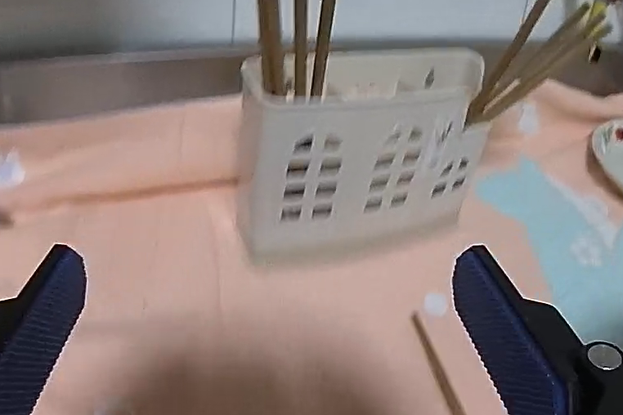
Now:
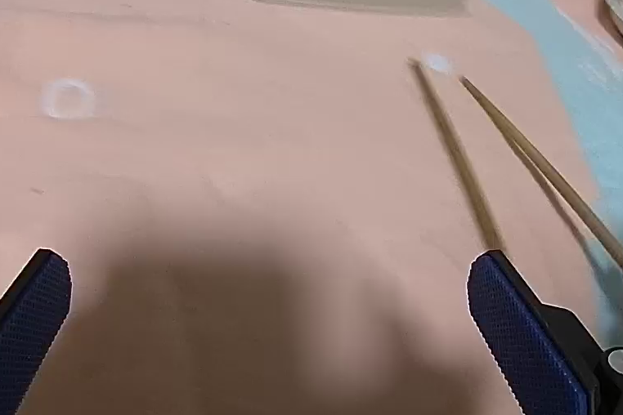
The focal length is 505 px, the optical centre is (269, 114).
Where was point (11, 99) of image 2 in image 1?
out of view
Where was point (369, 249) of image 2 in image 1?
out of view
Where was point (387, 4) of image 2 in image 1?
[384, 246]
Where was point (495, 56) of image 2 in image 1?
hidden
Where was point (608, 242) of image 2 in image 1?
out of view
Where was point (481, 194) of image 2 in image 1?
out of view
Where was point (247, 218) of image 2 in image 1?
out of view
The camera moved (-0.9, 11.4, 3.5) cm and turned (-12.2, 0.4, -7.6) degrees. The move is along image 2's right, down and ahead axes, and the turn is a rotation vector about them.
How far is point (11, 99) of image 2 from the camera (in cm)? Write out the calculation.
Same point in image 1: out of view, so can't triangulate
Depth by eye: about 22.3 cm
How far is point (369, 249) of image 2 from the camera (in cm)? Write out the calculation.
Same point in image 1: out of view, so can't triangulate
Depth by eye: about 20.3 cm
